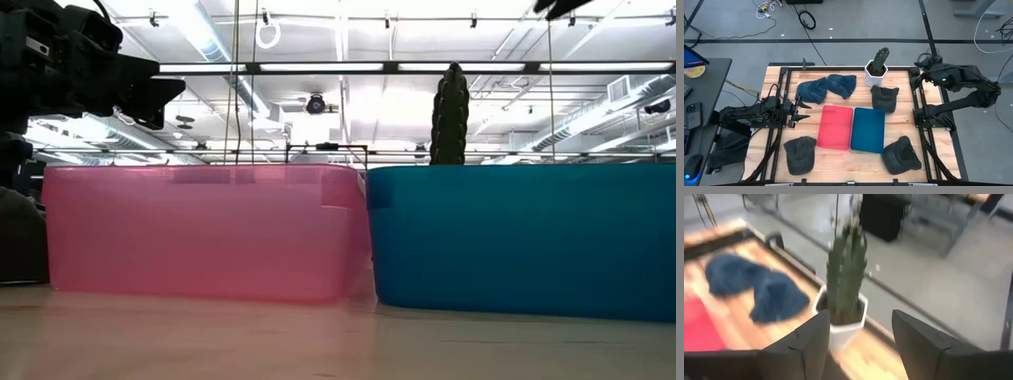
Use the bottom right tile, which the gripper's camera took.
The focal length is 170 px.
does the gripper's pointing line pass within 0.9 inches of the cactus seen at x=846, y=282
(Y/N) N
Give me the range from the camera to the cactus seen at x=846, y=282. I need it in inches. around 11.8 inches
